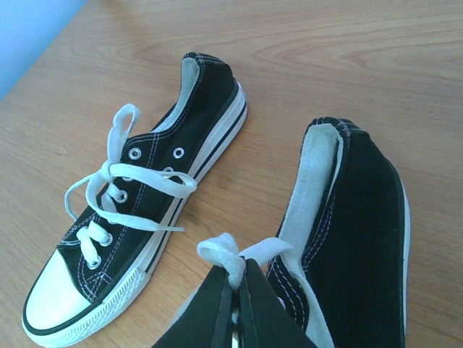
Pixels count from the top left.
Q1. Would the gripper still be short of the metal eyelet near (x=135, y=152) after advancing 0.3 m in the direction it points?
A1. no

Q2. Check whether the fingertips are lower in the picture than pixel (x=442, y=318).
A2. No.

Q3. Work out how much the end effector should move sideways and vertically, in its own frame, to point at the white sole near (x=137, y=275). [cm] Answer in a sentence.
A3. To center the white sole near (x=137, y=275) on the tool axis, the gripper moves 7.1 cm to the left and 8.5 cm down.

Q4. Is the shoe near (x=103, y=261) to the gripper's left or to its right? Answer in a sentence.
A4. The lateral correction needed for the shoe near (x=103, y=261) is to the left.

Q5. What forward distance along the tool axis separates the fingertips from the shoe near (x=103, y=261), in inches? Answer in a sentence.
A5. The approach depth from the fingertips to the shoe near (x=103, y=261) is about 3.2 in.

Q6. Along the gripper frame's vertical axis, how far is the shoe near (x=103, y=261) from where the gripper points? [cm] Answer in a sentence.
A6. The up/down move of the end effector in its own frame that lines it up with the shoe near (x=103, y=261) is 7.1 cm down.

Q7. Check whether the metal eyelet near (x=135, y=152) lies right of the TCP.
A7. no

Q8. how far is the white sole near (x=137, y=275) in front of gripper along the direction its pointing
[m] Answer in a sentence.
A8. The approach depth from the fingertips to the white sole near (x=137, y=275) is about 0.081 m.

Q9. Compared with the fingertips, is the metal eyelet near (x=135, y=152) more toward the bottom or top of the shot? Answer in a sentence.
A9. The metal eyelet near (x=135, y=152) is nearer the top of the shot than the fingertips.

